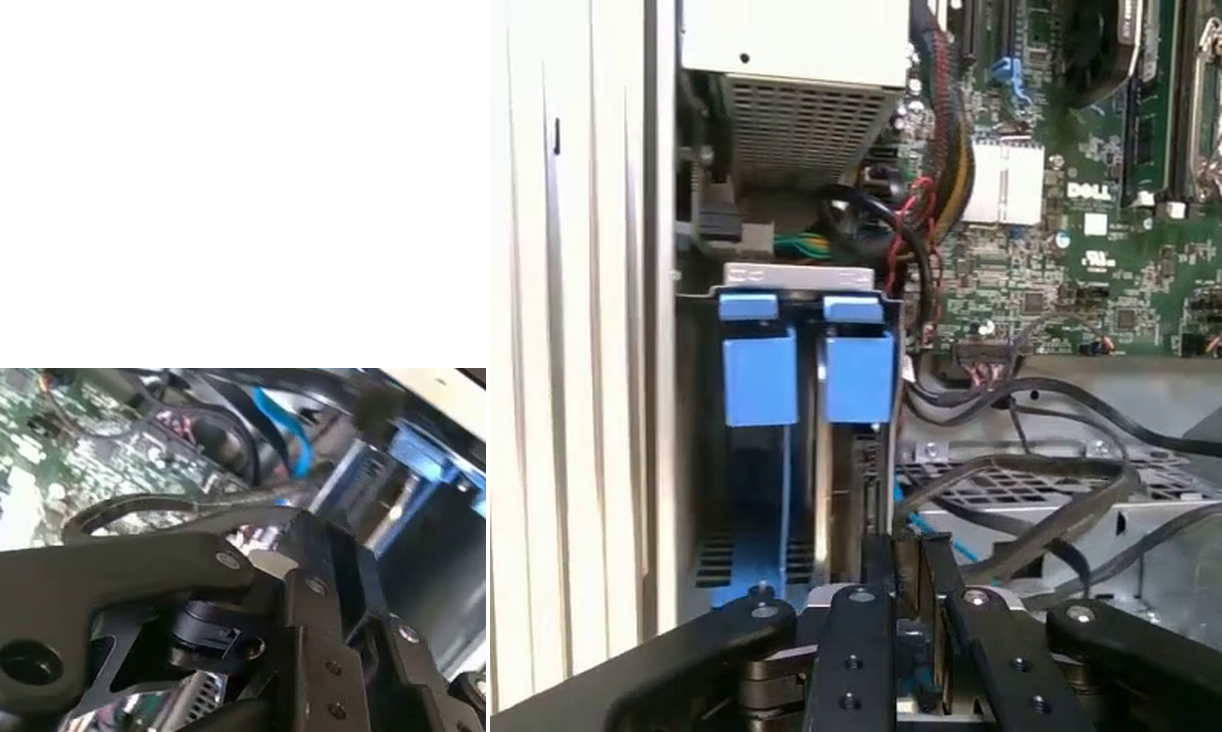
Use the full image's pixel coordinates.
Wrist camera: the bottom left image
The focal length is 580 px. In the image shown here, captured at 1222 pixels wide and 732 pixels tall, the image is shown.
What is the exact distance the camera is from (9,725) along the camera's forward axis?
0.069 metres

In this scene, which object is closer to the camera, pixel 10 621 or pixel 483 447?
pixel 10 621

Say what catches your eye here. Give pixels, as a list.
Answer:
- blue cable [277,416]

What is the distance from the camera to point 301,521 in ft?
0.511

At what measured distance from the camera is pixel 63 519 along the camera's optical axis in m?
0.359

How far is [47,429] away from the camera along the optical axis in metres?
0.341

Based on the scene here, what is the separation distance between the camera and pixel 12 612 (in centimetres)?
7.9

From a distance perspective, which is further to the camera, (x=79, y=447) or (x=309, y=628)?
(x=79, y=447)

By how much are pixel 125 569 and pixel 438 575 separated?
175 mm

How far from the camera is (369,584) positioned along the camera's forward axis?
135 mm

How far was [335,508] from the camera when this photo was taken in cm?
18.5

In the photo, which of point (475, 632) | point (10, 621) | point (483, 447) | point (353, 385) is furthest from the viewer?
point (475, 632)

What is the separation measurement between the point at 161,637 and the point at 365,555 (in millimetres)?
63

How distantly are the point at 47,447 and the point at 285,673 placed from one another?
11.48 inches

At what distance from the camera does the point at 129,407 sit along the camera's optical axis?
326 millimetres

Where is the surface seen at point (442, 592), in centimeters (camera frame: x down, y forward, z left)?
(1.8, 23.1, -8.3)

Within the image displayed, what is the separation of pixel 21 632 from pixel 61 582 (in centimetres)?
1.3

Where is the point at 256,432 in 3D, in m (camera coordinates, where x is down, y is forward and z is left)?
(-0.064, 0.318, -0.008)
